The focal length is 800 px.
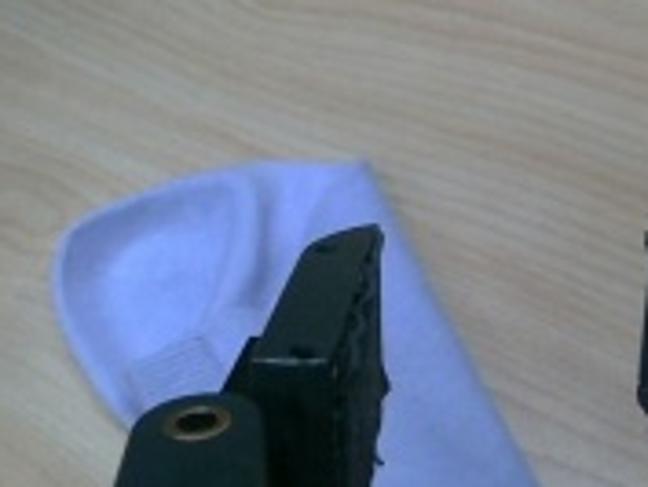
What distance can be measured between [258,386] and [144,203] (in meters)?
0.139

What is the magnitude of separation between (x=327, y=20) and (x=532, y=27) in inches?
2.45

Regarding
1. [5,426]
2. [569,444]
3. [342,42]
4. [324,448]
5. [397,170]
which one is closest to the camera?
[324,448]

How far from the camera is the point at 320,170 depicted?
20.9 centimetres

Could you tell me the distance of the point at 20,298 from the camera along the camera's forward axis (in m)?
0.207

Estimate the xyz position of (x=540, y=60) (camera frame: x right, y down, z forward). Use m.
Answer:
(0.062, -0.053, 0.221)

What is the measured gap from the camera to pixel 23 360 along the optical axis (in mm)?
197

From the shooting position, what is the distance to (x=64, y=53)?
0.837ft

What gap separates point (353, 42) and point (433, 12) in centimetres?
2.7

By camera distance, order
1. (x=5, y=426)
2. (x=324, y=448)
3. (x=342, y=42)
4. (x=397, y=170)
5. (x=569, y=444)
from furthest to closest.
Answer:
1. (x=342, y=42)
2. (x=397, y=170)
3. (x=5, y=426)
4. (x=569, y=444)
5. (x=324, y=448)

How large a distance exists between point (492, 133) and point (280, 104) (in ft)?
0.199

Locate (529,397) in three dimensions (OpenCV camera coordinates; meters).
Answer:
(0.045, 0.033, 0.168)

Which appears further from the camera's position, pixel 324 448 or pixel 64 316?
pixel 64 316

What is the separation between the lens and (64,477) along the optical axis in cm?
17.8

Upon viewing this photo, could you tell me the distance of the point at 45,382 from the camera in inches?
7.57

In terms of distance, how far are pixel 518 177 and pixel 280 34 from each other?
0.293 feet

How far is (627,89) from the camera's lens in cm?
21.0

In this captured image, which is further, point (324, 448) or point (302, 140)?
point (302, 140)

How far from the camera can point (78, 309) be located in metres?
0.191

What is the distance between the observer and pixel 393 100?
0.222 meters

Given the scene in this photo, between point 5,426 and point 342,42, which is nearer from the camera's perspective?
point 5,426

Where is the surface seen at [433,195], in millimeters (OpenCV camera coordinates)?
(29, -12, 201)

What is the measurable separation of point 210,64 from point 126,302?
0.083 metres
